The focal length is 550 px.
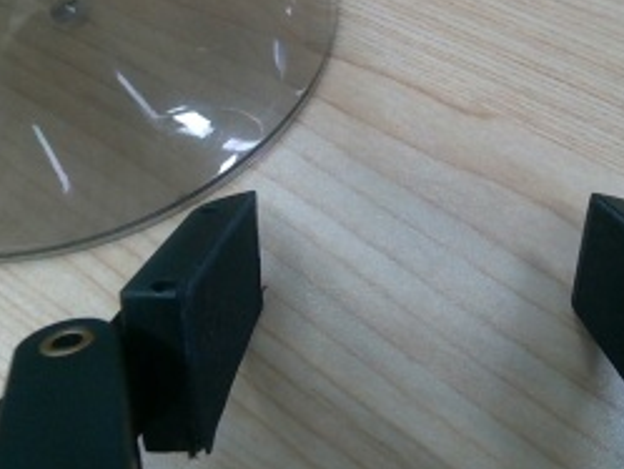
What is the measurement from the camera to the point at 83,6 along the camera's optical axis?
0.496ft

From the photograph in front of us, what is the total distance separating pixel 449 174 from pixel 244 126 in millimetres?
49

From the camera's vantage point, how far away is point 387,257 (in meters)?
0.111

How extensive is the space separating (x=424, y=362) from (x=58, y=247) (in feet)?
0.258

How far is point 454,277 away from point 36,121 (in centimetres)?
10.4

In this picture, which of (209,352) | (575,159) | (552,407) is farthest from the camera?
(575,159)

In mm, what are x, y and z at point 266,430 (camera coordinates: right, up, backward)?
(-8, -34, -98)

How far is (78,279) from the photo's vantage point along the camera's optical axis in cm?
11.6

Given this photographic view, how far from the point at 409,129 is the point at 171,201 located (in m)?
0.056

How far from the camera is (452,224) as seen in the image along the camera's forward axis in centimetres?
11.3

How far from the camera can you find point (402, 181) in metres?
0.119

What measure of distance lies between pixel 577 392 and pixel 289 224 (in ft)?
0.212

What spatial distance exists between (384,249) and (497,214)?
25 mm

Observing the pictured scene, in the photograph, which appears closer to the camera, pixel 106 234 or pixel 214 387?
pixel 214 387

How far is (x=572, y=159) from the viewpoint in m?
0.117

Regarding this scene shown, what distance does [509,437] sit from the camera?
9.3cm

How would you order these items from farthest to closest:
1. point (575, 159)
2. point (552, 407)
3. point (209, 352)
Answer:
1. point (575, 159)
2. point (552, 407)
3. point (209, 352)

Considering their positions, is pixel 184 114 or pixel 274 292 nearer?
pixel 274 292

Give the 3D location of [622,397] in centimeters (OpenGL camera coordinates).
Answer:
(5.6, -2.9, -9.4)

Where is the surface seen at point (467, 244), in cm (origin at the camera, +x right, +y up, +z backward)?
(3.2, -0.2, -11.0)

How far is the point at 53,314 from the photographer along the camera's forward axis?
0.369 feet

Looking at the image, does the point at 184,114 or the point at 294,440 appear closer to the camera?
the point at 294,440

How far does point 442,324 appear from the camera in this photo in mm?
103
